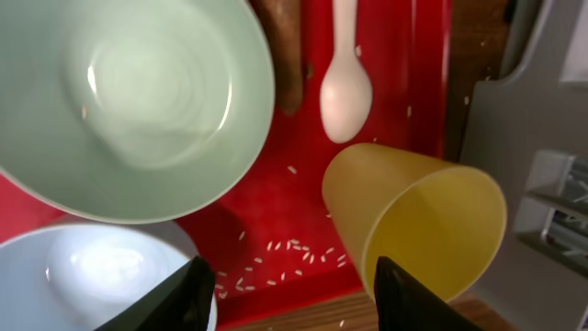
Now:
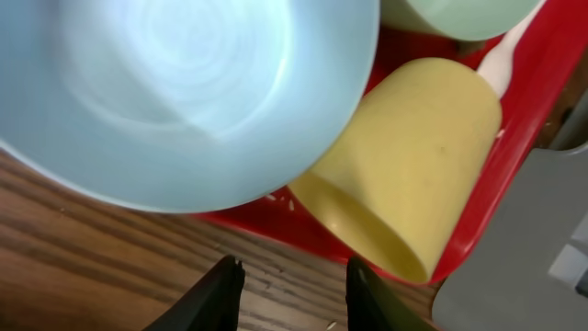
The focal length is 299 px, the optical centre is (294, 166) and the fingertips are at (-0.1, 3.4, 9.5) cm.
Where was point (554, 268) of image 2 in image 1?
[519, 221]
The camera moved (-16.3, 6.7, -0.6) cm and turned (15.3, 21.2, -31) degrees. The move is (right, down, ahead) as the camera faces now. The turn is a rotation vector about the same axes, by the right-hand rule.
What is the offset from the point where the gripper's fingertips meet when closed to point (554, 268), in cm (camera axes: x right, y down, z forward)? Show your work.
In image 1: (519, 221)
Lens distortion: small
Corrected for the turn = (519, 221) rotated by (-15.3, -21.2, 31) degrees = (324, 370)
Shift in x = 324 - 554 = -230 px
Pixels from centre = 324 - 294 = 30 px
Depth = (focal length * move right - pixels from centre * move ahead) / shift = (299 * (-16.3) - 30 * (-0.6)) / (-230) = (-4873.7 - (-18)) / (-230) = -4855.7 / (-230) = 21.1 cm
Right of the camera: about 18.6 cm
Down from the camera: about 7.3 cm
Offset = (right, down, depth) - fingertips = (18.6, 7.3, 21.1) - (-0.1, 3.4, 9.5) = (18.7, 3.9, 11.6) cm
Would closing now pinch that exact spot? no
